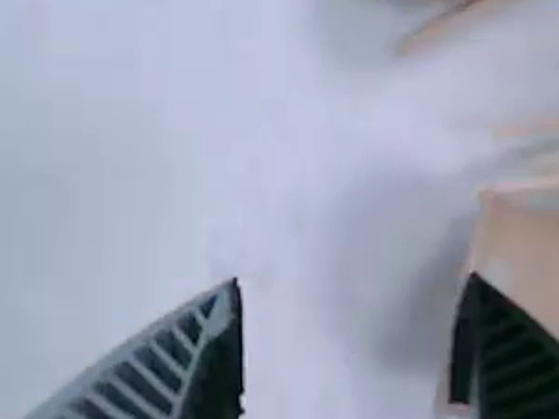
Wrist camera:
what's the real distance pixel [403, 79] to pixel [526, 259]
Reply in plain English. Pixel [403, 79] and pixel [526, 259] are 91 millimeters apart.
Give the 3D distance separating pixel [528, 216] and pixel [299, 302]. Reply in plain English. The distance from pixel [528, 216] to pixel [299, 302] is 97 millimeters.
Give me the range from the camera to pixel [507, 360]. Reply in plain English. The range from the camera to pixel [507, 360] is 116 millimeters.
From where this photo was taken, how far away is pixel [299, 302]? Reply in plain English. From where the picture was taken, pixel [299, 302] is about 300 millimeters away.
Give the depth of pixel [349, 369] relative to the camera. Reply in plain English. In camera coordinates, pixel [349, 369] has a depth of 297 millimeters.
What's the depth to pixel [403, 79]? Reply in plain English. In camera coordinates, pixel [403, 79] has a depth of 289 millimeters.
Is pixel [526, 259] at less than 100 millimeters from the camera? No
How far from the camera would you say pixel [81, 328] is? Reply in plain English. By my estimate, pixel [81, 328] is 319 millimeters from the camera.
